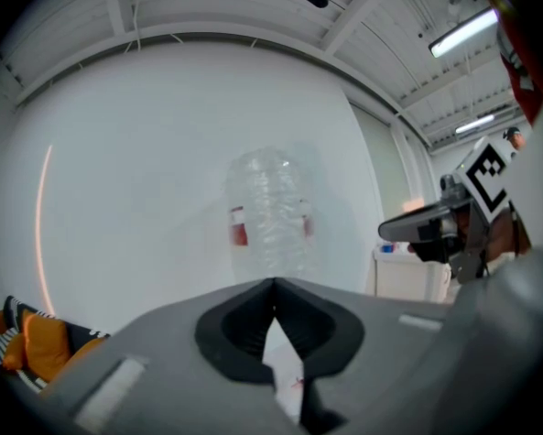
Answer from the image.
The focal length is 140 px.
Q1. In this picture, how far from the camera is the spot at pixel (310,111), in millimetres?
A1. Roughly 812 mm from the viewpoint.

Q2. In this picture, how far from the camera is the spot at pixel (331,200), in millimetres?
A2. Roughly 789 mm from the viewpoint.

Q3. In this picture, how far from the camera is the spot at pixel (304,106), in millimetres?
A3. Roughly 797 mm from the viewpoint.

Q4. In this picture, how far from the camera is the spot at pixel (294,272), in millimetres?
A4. Roughly 371 mm from the viewpoint.

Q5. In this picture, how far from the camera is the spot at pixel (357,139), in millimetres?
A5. Roughly 961 mm from the viewpoint.

